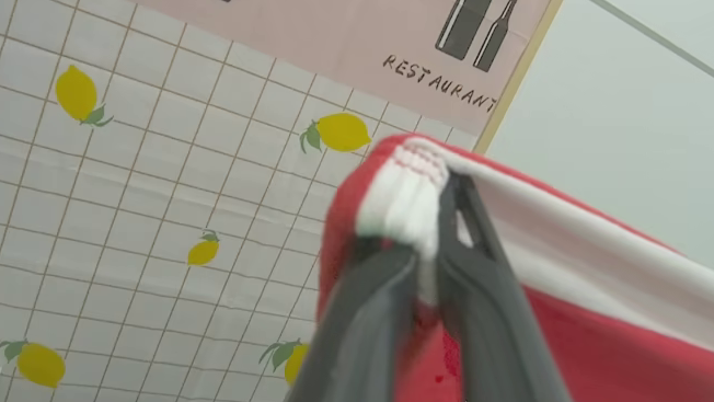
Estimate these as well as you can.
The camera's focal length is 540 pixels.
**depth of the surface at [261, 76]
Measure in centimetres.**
59.3 centimetres

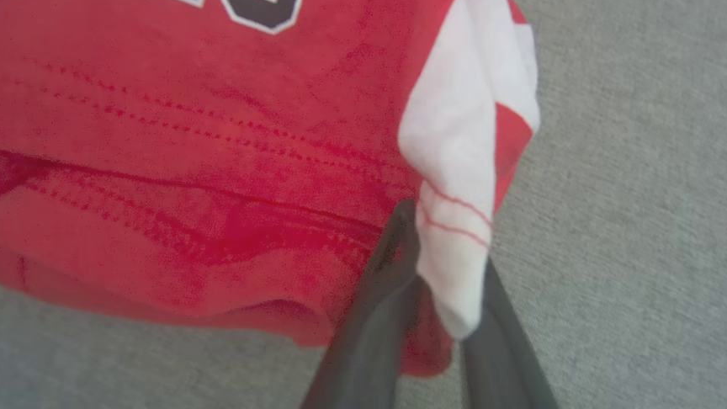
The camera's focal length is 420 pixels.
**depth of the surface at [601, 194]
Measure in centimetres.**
14.1 centimetres

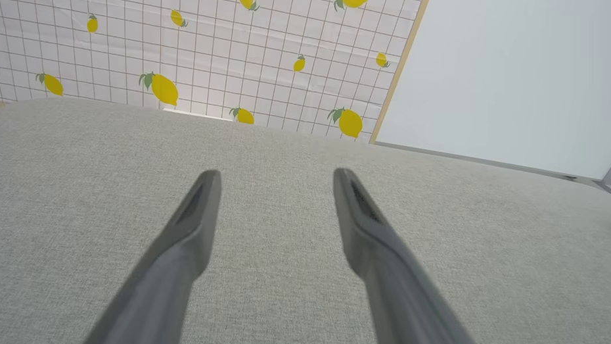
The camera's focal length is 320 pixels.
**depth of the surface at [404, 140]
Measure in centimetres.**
123.8 centimetres

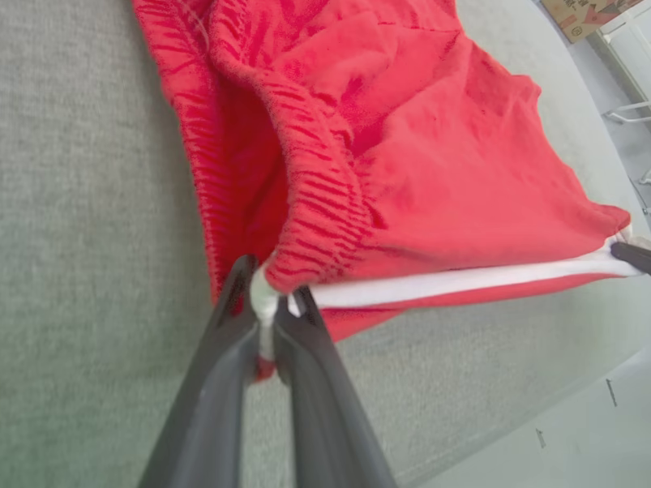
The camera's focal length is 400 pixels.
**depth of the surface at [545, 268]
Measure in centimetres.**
24.4 centimetres

